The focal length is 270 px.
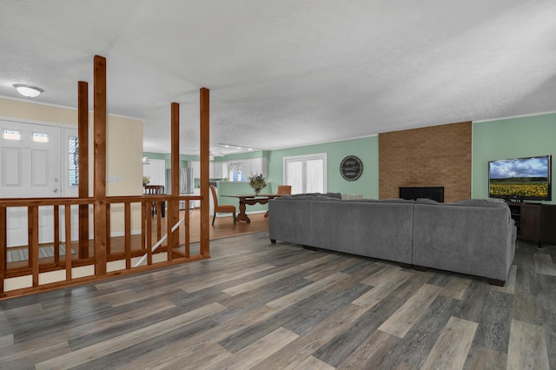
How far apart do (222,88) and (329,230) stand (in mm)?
2612

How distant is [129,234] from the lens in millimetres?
3189

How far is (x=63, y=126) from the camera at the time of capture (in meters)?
4.88

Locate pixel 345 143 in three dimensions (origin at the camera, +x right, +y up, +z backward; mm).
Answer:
(2057, 1261, -8352)

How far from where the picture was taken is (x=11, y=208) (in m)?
4.39

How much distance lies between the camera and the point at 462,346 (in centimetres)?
170

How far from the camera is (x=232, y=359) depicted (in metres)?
1.56

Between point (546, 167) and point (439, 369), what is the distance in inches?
215

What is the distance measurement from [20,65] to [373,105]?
5.02 m

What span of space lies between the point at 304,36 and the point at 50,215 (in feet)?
16.8

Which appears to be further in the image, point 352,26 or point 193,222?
point 193,222

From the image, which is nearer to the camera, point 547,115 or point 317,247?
point 317,247

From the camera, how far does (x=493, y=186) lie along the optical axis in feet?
18.5

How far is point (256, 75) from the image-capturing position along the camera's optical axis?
11.7ft

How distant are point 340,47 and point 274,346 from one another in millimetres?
2743

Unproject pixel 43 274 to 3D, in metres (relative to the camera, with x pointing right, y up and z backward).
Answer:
(-2.93, -1.11, -3.41)

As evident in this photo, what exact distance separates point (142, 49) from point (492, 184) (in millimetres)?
6619

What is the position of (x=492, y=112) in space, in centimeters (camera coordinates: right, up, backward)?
(416, 141, -531)

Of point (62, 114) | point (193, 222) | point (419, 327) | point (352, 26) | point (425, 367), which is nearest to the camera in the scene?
point (425, 367)

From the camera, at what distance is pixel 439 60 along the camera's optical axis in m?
3.09

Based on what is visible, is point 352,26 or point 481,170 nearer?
point 352,26

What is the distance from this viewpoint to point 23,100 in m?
4.48

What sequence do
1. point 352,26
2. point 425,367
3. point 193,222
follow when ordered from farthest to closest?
point 193,222 > point 352,26 > point 425,367
